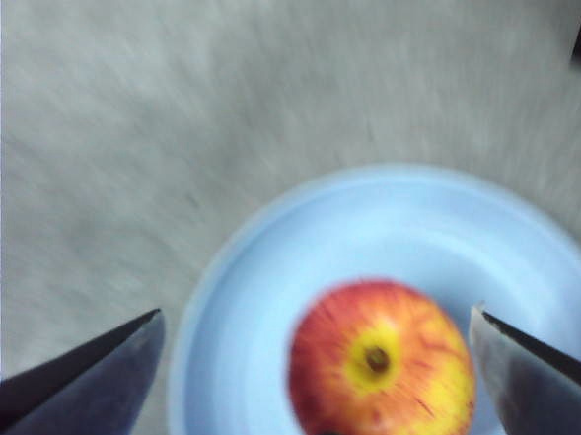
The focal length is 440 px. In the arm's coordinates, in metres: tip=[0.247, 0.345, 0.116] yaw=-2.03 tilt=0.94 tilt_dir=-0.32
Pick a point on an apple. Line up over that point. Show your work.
Apple: at (380, 379)
Spot straight below the gripper: (335, 346)
Gap right in the picture ≈ 0.015 m
Gap up in the picture ≈ -0.012 m
Picture right, in the arm's axes = (cos(yaw), sin(yaw)) = (cos(-2.03), sin(-2.03)) = (-0.443, -0.896)
Picture up, in the arm's axes = (-sin(yaw), cos(yaw)) = (0.896, -0.443)
Move = gap right · picture right + gap up · picture up = 0.015 · (-0.443, -0.896) + (-0.012) · (0.896, -0.443) = (-0.017, -0.008) m
Target = tip + move = (0.247, 0.345) + (-0.017, -0.008) = (0.230, 0.337) m
Distance to move = √((-0.017)² + (-0.008)²) = 0.019 m
Lined up to begin with (within 0.02 m)? 0.019 < 0.02, so yes
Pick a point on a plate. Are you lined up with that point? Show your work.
Plate: at (297, 256)
Spot straight below the gripper: (335, 346)
Gap right in the picture ≈ -0.033 m
Gap up in the picture ≈ 0.076 m
Picture right, in the arm's axes = (cos(yaw), sin(yaw)) = (cos(-2.03), sin(-2.03)) = (-0.443, -0.896)
Picture up, in the arm's axes = (-sin(yaw), cos(yaw)) = (0.896, -0.443)
Move = gap right · picture right + gap up · picture up = -0.033 · (-0.443, -0.896) + 0.076 · (0.896, -0.443) = (0.083, -0.004) m
Target = tip + move = (0.247, 0.345) + (0.083, -0.004) = (0.330, 0.341) m
Distance to move = √(0.083² + (-0.004)²) = 0.083 m
Lined up (within 0.02 m)? 0.083 ≥ 0.02, so no
